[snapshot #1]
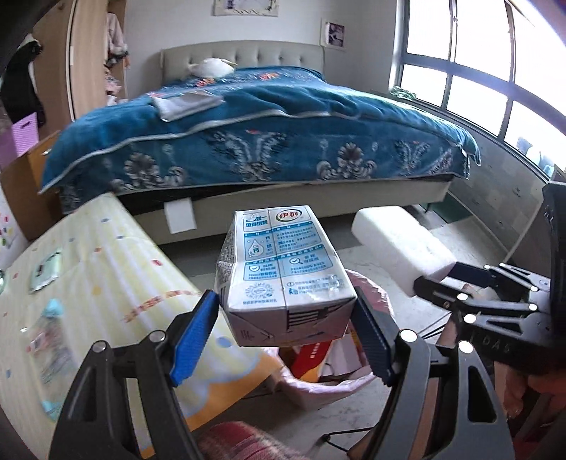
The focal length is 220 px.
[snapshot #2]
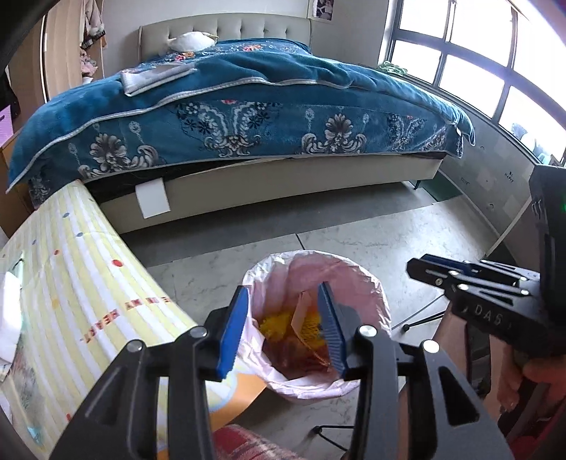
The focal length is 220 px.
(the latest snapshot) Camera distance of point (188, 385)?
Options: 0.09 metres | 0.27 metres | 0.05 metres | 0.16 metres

0.05 metres

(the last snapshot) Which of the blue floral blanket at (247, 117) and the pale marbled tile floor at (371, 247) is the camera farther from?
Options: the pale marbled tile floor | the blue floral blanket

the pale marbled tile floor

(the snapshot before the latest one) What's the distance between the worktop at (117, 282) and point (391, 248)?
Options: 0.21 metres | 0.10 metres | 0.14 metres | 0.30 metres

0.30 metres

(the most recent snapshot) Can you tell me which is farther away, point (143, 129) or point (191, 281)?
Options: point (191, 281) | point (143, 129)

point (191, 281)

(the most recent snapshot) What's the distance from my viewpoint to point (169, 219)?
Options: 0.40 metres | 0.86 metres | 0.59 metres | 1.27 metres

0.59 metres

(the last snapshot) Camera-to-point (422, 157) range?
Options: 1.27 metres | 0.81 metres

0.81 metres

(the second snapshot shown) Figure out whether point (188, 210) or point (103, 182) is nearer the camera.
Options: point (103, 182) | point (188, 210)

point (103, 182)

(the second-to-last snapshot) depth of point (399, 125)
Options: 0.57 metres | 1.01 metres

0.57 metres

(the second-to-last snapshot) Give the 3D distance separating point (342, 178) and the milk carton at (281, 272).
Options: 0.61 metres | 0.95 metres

0.61 metres

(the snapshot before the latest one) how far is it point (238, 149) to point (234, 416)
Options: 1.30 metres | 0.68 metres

0.68 metres

